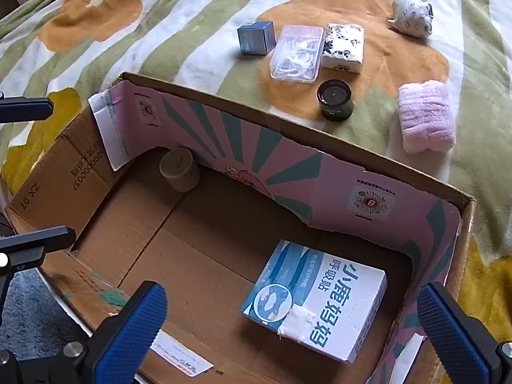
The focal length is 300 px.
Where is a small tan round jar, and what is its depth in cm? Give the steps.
Position in the image: (179, 170)
Endpoints: (164, 178), (196, 162)
Size in pixels = √((196 − 164)² + (178 − 162)²) = 36 px
Physical size ≈ 3.0 cm
Depth = focal length × physical size / size in pixels = 300 × 3.0 / 36 = 25.0 cm
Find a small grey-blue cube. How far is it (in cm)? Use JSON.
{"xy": [256, 37], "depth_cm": 28.8}
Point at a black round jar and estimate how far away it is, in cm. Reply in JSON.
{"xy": [334, 101], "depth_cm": 26.2}
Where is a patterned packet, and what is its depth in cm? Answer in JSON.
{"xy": [343, 46], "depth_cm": 29.0}
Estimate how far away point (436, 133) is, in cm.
23.0
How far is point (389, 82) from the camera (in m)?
0.298
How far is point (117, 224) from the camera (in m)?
0.241
